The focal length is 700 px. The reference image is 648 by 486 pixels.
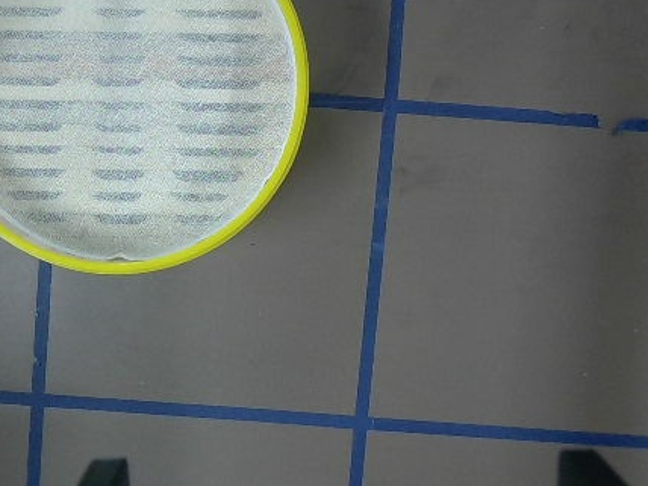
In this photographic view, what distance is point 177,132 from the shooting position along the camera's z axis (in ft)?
1.376

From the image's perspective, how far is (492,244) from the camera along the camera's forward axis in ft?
1.736

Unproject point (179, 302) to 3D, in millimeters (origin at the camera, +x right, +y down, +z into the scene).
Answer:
(-108, 44, 522)

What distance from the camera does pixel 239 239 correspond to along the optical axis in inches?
20.40

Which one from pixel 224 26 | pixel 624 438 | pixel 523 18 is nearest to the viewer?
pixel 224 26

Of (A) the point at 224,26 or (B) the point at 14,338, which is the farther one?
(B) the point at 14,338

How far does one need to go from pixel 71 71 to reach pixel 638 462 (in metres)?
0.499

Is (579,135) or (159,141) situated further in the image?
(579,135)

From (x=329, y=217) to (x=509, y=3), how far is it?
203mm

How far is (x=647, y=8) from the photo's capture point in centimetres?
51.2

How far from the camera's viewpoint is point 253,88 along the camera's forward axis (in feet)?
1.372

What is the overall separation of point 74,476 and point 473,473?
0.999 ft

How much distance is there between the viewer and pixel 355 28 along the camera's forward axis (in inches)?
19.80

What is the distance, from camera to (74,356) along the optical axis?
52.3 centimetres

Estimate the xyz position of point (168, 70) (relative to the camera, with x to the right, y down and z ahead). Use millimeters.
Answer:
(-94, -104, 415)

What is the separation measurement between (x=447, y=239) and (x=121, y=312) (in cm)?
24.9

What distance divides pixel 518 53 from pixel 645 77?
3.78 inches

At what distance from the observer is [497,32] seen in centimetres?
50.9

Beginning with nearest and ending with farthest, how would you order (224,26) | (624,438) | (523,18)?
(224,26) → (523,18) → (624,438)

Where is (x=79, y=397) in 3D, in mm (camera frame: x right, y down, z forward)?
(-185, 117, 528)

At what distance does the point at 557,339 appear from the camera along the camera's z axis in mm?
541

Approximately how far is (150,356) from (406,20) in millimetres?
313

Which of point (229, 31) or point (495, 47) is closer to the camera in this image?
point (229, 31)
